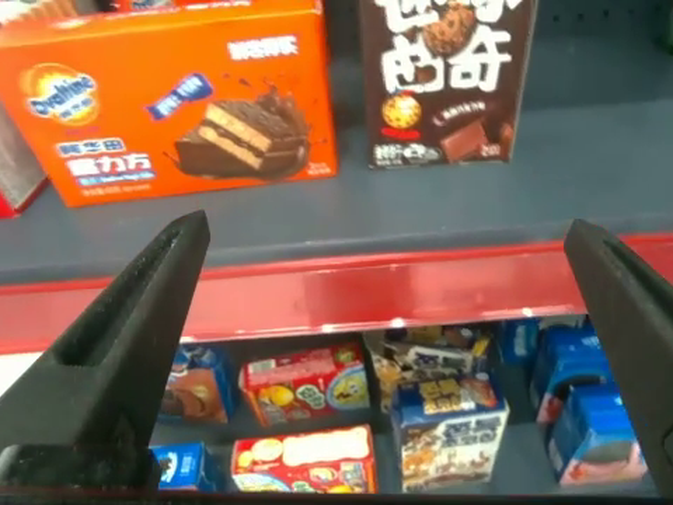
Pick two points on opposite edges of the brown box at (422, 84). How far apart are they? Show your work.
Physical size: about 8.4 cm
Edge pixels: (366, 84), (522, 84)
Size in pixels = 522 - 366 = 156 px
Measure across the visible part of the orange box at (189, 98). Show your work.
Physical size: about 16.8 cm
Edge pixels: (12, 117), (326, 85)
Size in pixels = sqrt((326 - 12)^2 + (117 - 85)^2) = 316 px
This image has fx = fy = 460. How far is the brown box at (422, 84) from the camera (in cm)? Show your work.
Depth = focal length * physical size / size in pixels = 460 * 8.4 / 156 = 24.8 cm
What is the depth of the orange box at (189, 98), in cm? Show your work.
Depth = focal length * physical size / size in pixels = 460 * 16.8 / 316 = 24.5 cm
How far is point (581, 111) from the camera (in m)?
0.312
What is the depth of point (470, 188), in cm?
25.8
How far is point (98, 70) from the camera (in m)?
0.226
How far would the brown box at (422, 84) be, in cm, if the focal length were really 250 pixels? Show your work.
Depth = focal length * physical size / size in pixels = 250 * 8.4 / 156 = 13.5 cm
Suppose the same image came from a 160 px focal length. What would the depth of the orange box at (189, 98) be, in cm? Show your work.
Depth = focal length * physical size / size in pixels = 160 * 16.8 / 316 = 8.5 cm
